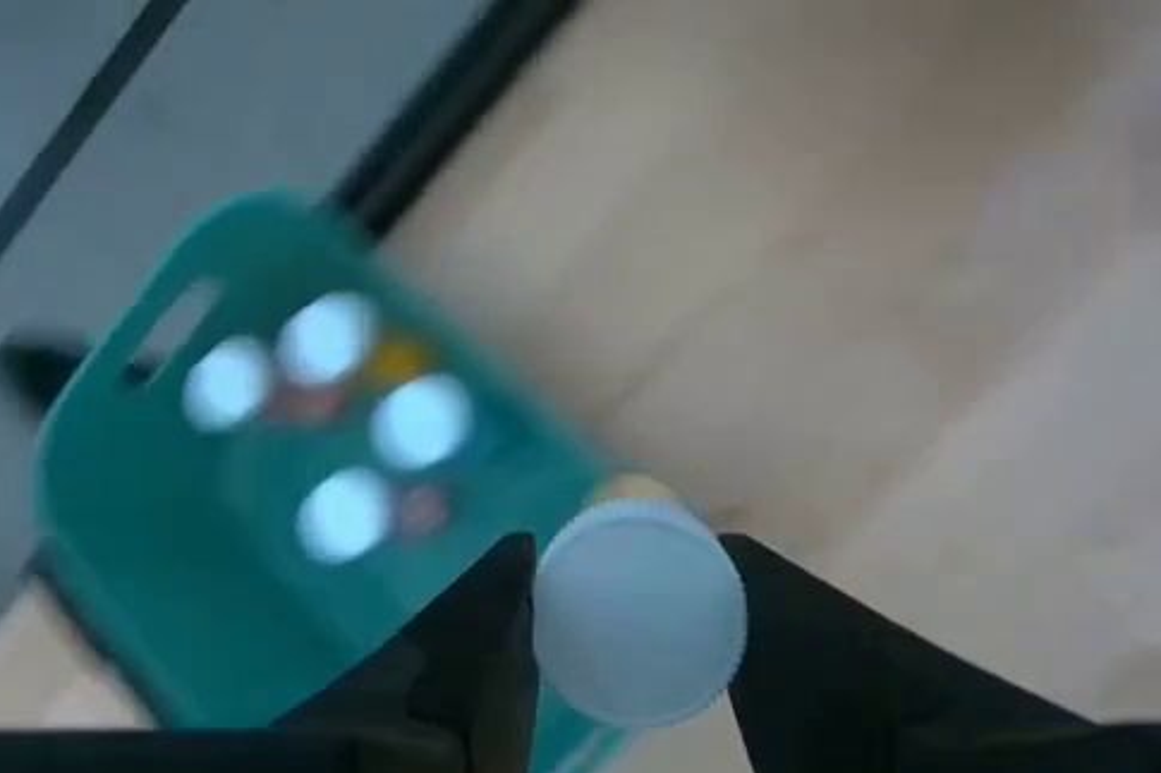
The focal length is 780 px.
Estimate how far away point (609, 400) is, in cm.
28.7
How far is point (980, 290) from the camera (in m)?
0.257
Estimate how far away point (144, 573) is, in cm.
26.6
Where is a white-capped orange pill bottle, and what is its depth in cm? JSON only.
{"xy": [637, 616], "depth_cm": 9.0}
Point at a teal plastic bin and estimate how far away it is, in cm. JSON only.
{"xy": [149, 597], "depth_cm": 26.1}
